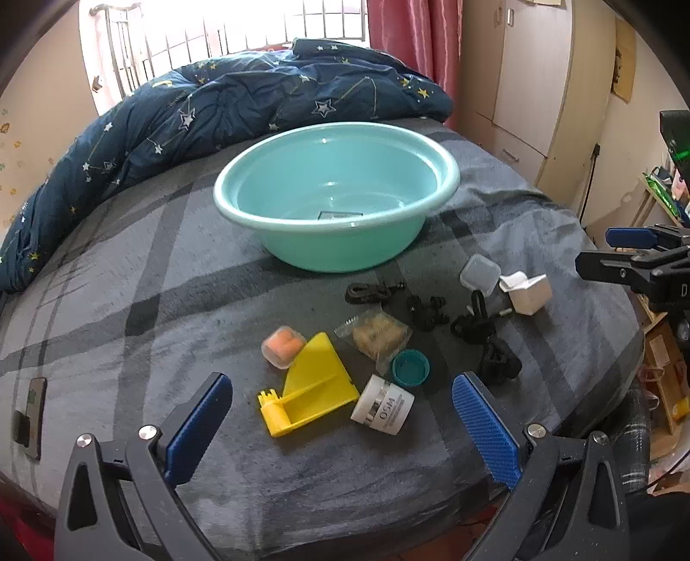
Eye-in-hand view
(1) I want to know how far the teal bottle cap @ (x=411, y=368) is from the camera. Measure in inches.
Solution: 8.2 in.
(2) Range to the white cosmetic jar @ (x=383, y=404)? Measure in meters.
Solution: 0.170 m.
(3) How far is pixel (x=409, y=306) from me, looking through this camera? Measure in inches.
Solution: 9.7 in.
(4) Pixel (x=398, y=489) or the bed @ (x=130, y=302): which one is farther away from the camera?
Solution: The bed @ (x=130, y=302).
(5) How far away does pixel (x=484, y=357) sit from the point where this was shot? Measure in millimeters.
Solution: 192 mm.
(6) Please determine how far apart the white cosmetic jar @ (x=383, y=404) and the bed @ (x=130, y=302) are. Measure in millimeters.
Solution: 344 mm.
